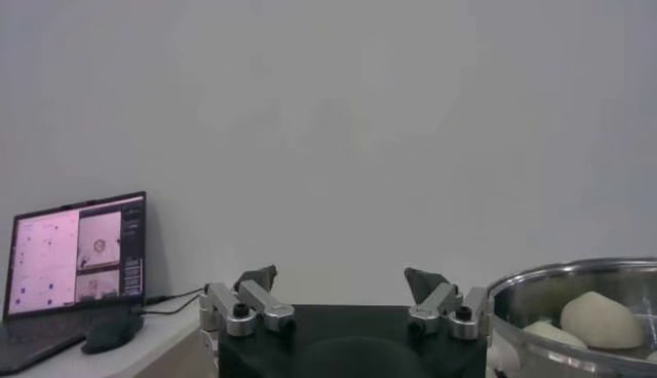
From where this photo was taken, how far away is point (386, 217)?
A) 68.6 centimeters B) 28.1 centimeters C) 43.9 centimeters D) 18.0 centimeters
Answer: A)
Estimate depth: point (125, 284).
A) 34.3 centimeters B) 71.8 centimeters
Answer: B)
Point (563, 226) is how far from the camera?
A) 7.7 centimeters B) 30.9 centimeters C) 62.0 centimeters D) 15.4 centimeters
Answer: C)
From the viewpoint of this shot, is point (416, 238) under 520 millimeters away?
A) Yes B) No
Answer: B)
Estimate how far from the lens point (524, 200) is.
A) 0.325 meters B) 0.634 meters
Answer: B)
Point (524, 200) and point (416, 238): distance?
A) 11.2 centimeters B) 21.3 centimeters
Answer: B)
